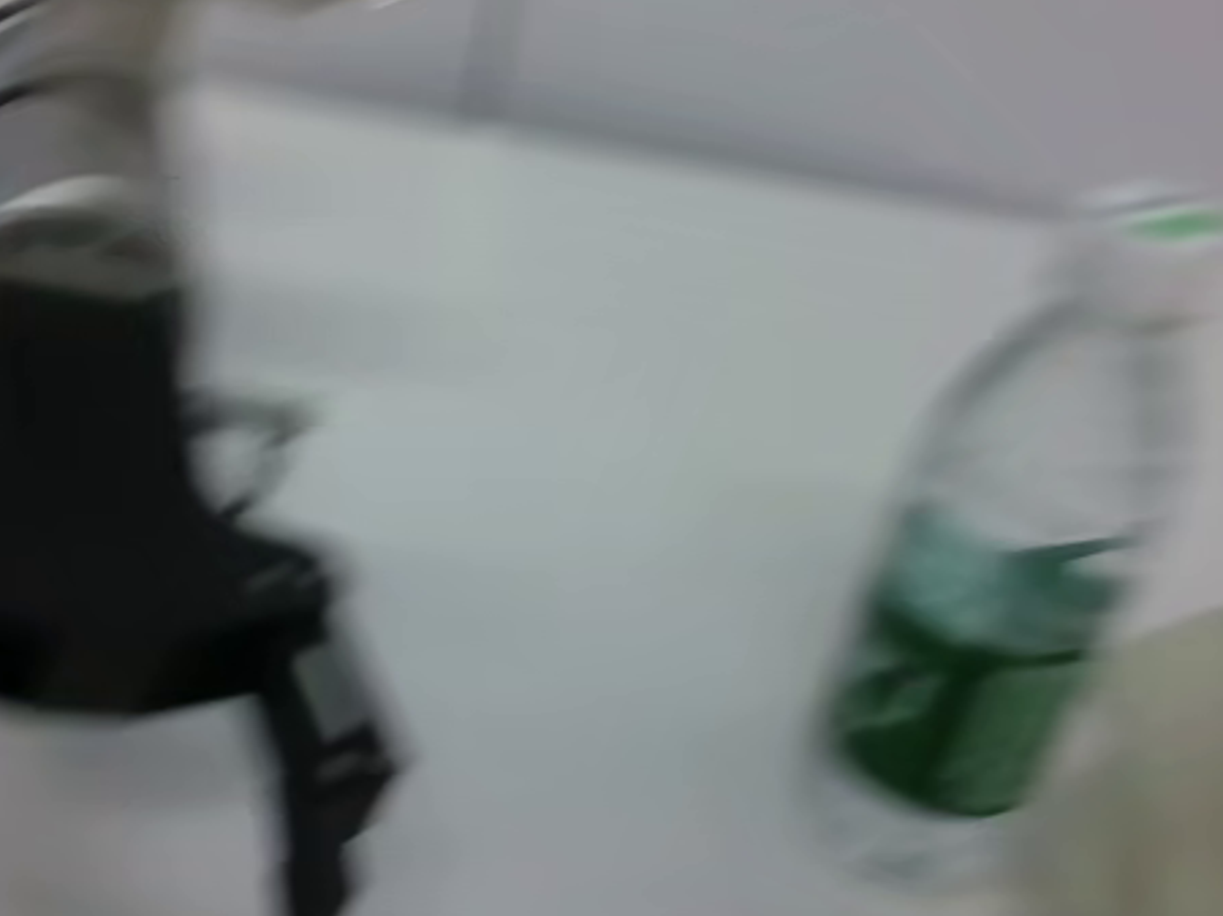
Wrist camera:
Suppose a half-photo thumbnail must include the bottle at [1050, 468]. Which half, left or right, should it show?
=> right
If you counted objects on each side of the photo's vertical midline, which side's count, right or left, would include the bottle at [1050, 468]?
=> right
